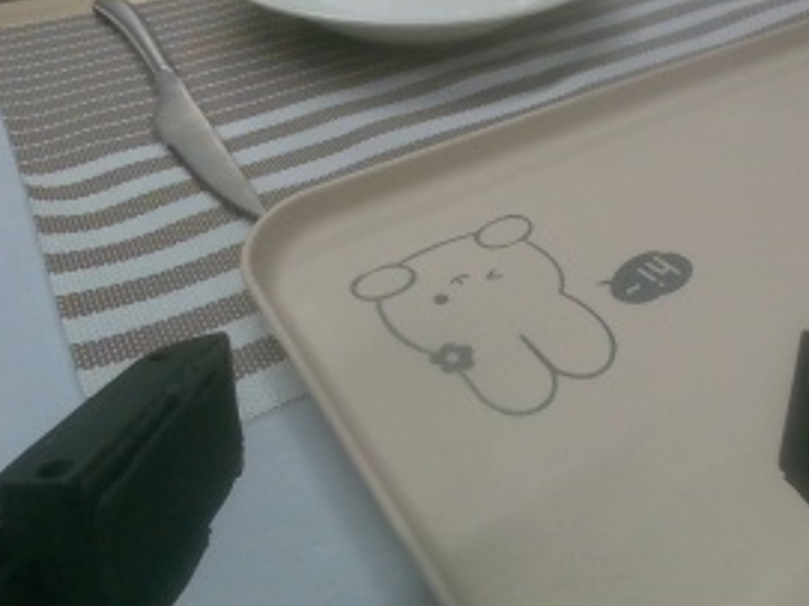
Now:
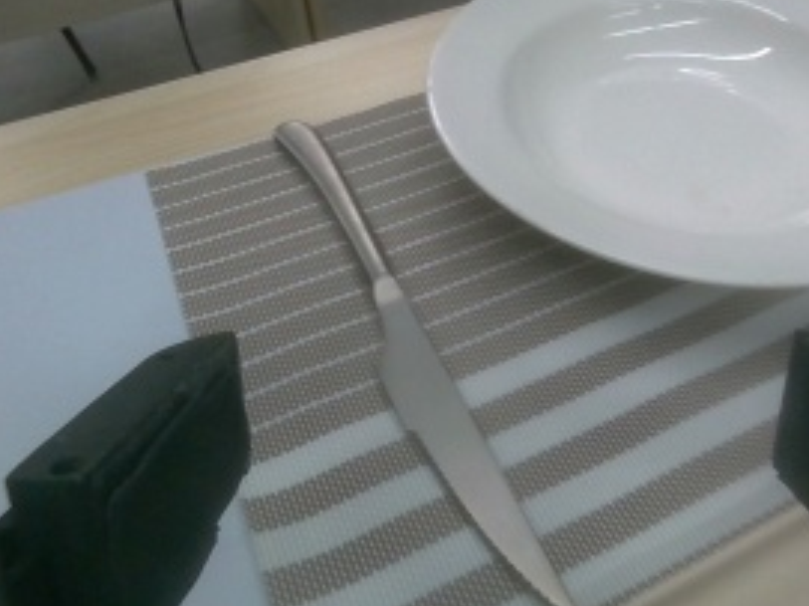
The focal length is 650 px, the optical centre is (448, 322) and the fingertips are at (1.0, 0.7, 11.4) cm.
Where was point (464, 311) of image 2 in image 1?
[233, 92]
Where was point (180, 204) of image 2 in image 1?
[6, 48]
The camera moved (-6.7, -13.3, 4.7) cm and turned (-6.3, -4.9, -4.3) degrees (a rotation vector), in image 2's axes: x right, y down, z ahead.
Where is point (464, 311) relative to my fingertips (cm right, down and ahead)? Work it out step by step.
Same point in image 1: (233, 92)
Lens distortion: small
Without the rotation = (233, 92) rotated by (6.3, 4.9, 4.3) degrees = (305, 1)
Disparity in y = 1 - 311 = -310 px
Pixels from centre = 1 - 322 = -321 px
Depth = (focal length × move down - pixels from centre × move ahead) / disparity = (650 × (-13.3) - (-321) × 4.7) / (-310) = (-8645 - (-1508.7)) / (-310) = -7136.3 / (-310) = 23.0 cm
Right of the camera = (x - centre x) × depth / focal length = (464 - 448) × 23.0 / 650 = 0.6 cm
Down from the camera = (y - centre y) × depth / focal length = (311 - 322) × 23.0 / 650 = -0.4 cm
From the fingertips = (right, down, depth) - fingertips = (0.6, -0.4, 23.0) - (1.0, 0.7, 11.4) = (-0.4, -1.1, 11.6) cm
Would closing now pinch that exact spot? no
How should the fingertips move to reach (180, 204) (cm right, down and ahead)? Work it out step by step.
Same point in image 1: (6, 48)
Lens distortion: small
Without the rotation = (6, 48) rotated by (6.3, 4.9, 4.3) degrees = (85, -55)
Disparity in y = -55 - 204 = -259 px
Pixels from centre = -55 - 322 = -377 px
Depth = (focal length × move down - pixels from centre × move ahead) / disparity = (650 × (-13.3) - (-377) × 4.7) / (-259) = (-8645 - (-1771.9)) / (-259) = -6873.1 / (-259) = 26.5 cm
Right of the camera = (x - centre x) × depth / focal length = (180 - 448) × 26.5 / 650 = -10.9 cm
Down from the camera = (y - centre y) × depth / focal length = (204 - 322) × 26.5 / 650 = -4.8 cm
From the fingertips = (right, down, depth) - fingertips = (-10.9, -4.8, 26.5) - (1.0, 0.7, 11.4) = (-11.9, -5.5, 15.1) cm
Would closing now pinch that exact spot? no
